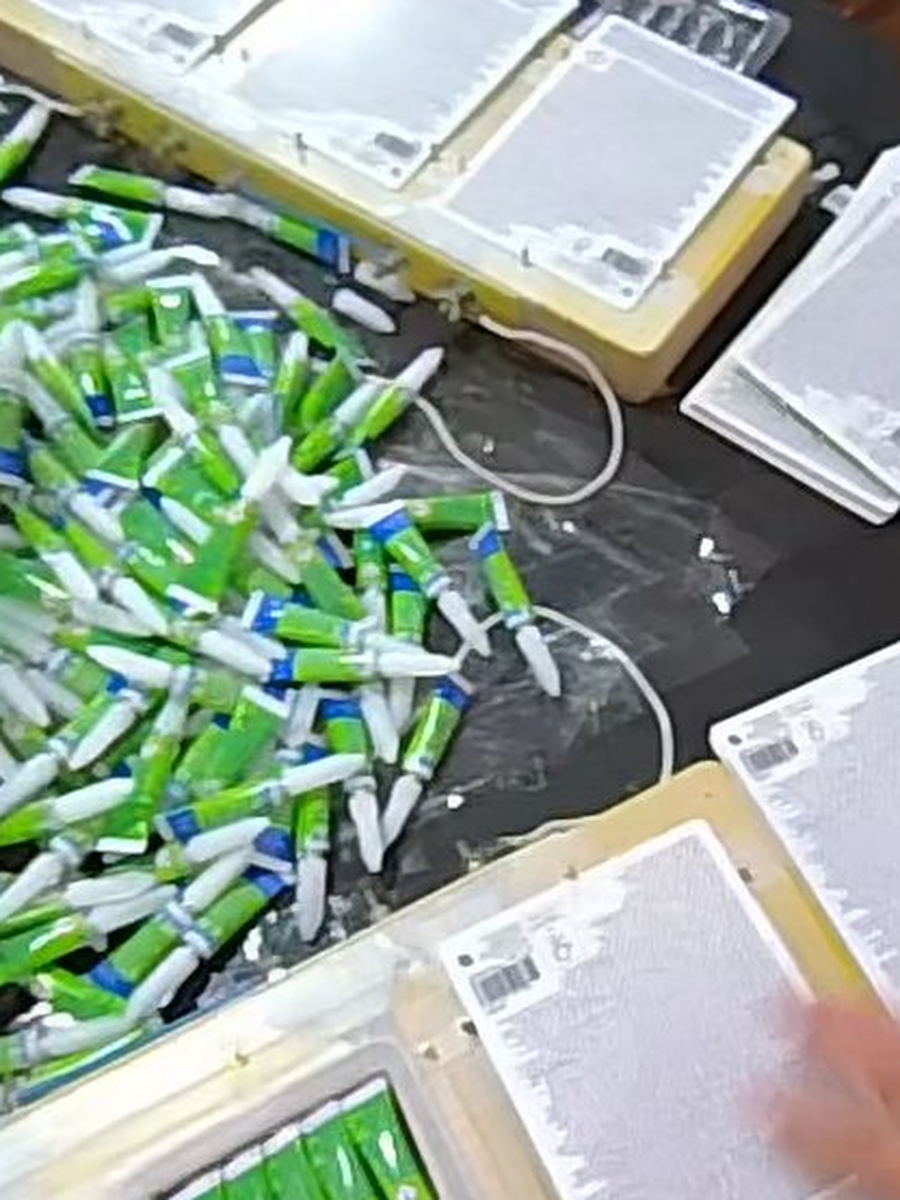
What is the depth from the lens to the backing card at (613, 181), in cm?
70.2
